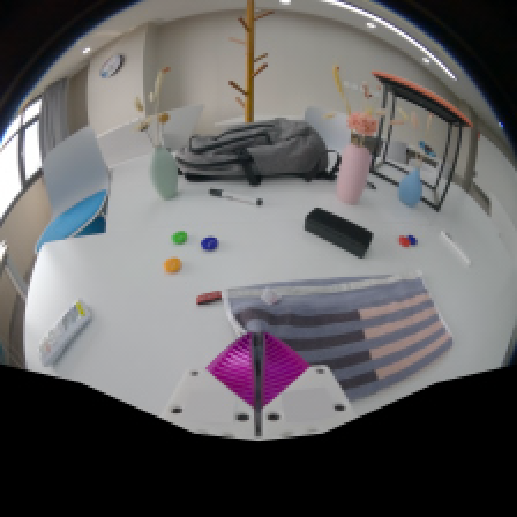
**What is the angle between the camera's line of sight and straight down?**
~45 deg

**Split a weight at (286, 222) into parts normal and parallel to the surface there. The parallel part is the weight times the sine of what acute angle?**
~0 deg

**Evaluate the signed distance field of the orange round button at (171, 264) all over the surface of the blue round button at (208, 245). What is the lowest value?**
~48mm

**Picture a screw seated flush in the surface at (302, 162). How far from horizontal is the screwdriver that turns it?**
~3 deg

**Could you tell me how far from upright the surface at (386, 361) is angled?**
~86 deg

